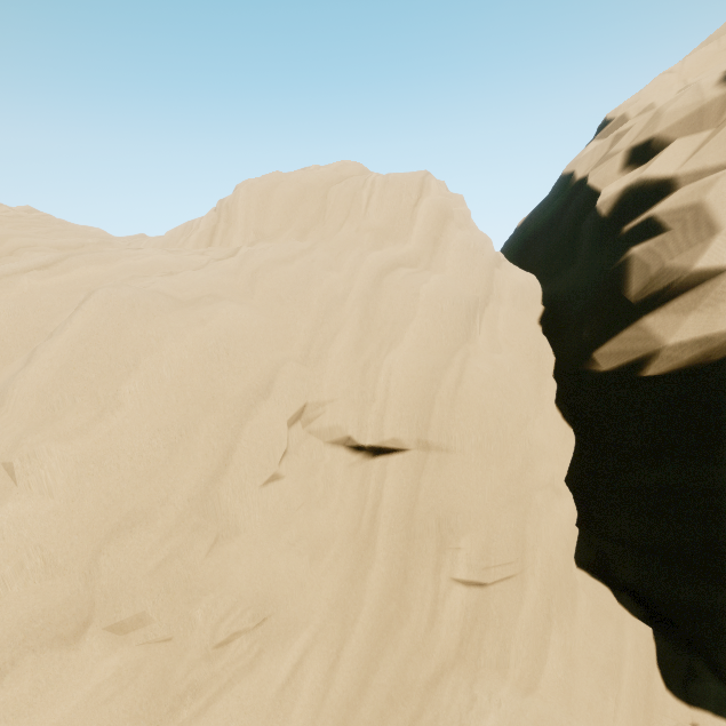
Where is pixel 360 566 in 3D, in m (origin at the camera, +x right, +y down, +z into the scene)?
(-0.05, 4.20, 7.55)

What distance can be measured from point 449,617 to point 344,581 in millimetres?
2246

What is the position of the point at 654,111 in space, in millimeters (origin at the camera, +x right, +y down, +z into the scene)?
(8277, -7146, 10416)

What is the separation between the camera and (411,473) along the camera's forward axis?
7764mm

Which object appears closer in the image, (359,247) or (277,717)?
(277,717)

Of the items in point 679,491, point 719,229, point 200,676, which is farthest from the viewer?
point 679,491

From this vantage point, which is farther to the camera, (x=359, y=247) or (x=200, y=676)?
(x=359, y=247)

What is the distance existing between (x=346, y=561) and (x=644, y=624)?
821cm

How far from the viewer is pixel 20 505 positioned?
201 inches

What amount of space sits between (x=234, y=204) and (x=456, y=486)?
1037 cm

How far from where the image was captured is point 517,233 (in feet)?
53.9

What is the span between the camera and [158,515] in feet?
19.0

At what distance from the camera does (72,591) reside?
5160 millimetres

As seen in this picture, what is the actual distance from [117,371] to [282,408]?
2914 mm

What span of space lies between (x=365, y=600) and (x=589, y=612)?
548 cm

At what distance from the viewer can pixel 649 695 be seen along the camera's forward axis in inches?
352

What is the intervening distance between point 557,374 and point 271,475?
7832mm

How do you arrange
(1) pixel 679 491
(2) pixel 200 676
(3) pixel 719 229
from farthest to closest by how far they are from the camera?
(1) pixel 679 491
(3) pixel 719 229
(2) pixel 200 676

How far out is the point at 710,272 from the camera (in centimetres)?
718

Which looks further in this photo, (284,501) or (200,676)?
(284,501)

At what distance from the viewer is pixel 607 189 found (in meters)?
9.91

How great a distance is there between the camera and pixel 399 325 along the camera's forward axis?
8589 millimetres

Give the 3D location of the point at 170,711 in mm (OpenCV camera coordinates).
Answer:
(-2707, 4910, 5141)
